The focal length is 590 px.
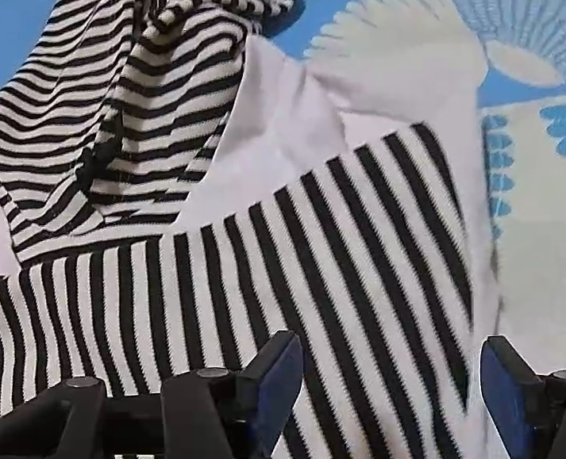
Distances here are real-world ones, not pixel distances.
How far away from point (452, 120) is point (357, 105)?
0.254ft

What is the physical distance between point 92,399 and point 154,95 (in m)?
0.31

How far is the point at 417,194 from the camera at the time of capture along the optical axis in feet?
0.88

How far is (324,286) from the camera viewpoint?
27.4 cm

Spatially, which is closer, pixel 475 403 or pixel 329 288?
pixel 475 403

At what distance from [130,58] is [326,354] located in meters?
0.23

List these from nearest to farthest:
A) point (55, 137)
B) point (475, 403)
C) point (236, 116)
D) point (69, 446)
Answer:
point (69, 446), point (475, 403), point (236, 116), point (55, 137)

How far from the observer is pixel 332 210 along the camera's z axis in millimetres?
290

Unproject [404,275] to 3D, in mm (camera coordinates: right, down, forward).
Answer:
(54, 21, 260)

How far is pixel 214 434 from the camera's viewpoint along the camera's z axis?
8.1 cm

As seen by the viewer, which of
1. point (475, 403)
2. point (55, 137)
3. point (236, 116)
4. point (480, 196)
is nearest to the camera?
point (475, 403)

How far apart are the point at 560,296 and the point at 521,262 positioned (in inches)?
1.02

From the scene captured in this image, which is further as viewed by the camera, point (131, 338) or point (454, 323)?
point (131, 338)

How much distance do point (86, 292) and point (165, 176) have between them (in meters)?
0.09

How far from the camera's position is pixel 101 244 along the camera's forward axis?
0.34 metres

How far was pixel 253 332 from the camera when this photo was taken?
0.899 ft

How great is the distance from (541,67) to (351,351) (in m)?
0.22

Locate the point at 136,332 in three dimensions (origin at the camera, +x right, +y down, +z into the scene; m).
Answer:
(-0.075, 0.051, 0.288)

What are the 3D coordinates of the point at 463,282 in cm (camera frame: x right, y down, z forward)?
(7.7, 2.3, 24.6)

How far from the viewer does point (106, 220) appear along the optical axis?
0.35m

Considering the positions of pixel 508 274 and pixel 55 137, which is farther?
pixel 55 137

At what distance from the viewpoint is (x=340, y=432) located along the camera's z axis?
24.0 centimetres

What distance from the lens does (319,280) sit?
27.6 centimetres
